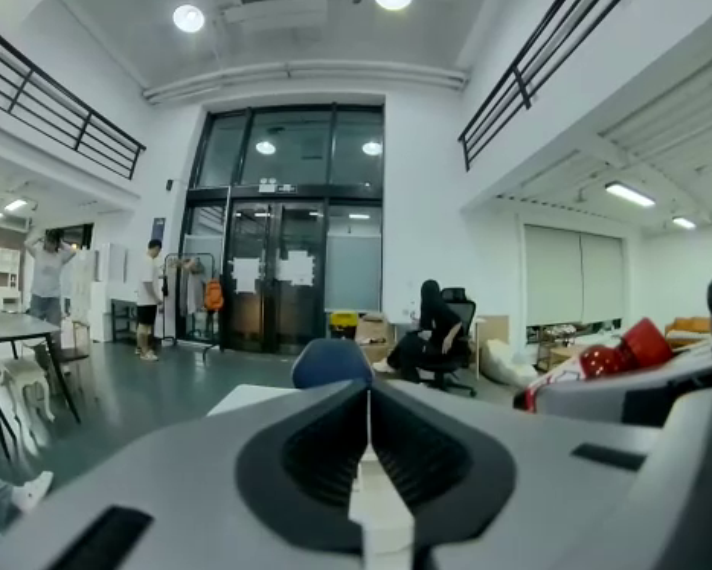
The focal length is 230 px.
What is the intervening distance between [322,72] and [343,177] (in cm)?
190.5

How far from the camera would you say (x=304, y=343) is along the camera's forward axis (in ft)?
11.28

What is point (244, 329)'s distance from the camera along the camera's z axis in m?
3.44

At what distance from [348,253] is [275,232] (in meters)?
1.19

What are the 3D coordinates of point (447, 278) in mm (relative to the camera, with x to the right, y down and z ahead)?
(1351, -92, 3247)

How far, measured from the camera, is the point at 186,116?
10.303 feet

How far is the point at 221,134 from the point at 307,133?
1.70m

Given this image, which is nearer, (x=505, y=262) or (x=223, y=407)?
(x=223, y=407)

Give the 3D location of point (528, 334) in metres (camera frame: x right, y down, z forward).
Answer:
(2.968, 0.908, 3.378)

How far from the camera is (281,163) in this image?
11.576ft

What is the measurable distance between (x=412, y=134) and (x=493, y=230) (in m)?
2.06

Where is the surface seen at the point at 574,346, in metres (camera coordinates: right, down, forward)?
(3.485, 1.067, 2.787)

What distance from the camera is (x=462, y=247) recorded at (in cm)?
325.3

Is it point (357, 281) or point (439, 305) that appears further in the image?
point (357, 281)

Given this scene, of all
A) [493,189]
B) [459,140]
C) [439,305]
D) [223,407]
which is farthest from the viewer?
[459,140]

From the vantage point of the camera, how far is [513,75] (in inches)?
67.88

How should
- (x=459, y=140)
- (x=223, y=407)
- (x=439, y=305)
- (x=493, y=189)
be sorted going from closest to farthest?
(x=223, y=407) < (x=439, y=305) < (x=493, y=189) < (x=459, y=140)

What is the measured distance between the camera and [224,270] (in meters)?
3.42

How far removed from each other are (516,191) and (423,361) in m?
2.88

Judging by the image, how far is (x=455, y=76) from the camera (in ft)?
9.26

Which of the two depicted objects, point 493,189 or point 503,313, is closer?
point 493,189

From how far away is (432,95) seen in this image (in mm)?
3240

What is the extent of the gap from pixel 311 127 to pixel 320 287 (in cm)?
284.1
